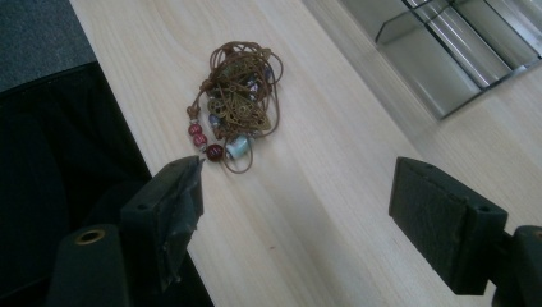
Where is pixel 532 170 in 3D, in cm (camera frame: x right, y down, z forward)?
(14.9, 1.0, 15.7)

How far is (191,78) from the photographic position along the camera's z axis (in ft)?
0.57

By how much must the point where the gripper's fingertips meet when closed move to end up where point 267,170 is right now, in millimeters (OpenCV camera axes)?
(-10, 3, 44)

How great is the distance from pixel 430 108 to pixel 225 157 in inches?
4.96

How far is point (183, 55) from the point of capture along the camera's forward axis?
17.8cm

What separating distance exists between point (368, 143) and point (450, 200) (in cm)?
9.4

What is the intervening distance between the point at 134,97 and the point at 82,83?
0.592 ft

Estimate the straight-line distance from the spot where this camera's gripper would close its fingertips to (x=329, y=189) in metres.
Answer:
0.05

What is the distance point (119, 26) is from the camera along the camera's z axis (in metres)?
0.18

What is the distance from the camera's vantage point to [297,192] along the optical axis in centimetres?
15.3

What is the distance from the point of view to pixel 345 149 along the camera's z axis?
0.16 meters

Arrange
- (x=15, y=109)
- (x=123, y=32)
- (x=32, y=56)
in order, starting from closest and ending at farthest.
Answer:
(x=123, y=32)
(x=15, y=109)
(x=32, y=56)

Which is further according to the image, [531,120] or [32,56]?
[32,56]

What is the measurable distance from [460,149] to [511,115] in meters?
0.04

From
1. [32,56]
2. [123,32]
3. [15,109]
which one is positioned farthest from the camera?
[32,56]

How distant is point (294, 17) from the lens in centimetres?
18.7

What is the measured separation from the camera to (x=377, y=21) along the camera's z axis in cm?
18.6

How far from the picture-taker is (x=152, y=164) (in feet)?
0.52

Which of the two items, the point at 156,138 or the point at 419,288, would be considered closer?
the point at 419,288

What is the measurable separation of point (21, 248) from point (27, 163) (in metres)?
0.07

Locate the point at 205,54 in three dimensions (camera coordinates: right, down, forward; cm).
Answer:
(-4.2, -6.4, 17.8)

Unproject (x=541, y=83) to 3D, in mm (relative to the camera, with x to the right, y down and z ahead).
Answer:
(169, -43, 172)

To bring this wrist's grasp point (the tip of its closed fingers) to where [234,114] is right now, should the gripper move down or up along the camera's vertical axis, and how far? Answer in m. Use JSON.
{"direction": "up", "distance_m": 0.028}

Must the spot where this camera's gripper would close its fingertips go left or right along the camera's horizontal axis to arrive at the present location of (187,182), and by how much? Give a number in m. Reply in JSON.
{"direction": "left", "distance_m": 0.033}

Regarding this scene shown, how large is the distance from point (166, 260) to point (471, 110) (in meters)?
0.18

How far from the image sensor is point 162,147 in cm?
16.0

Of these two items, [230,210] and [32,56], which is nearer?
[230,210]
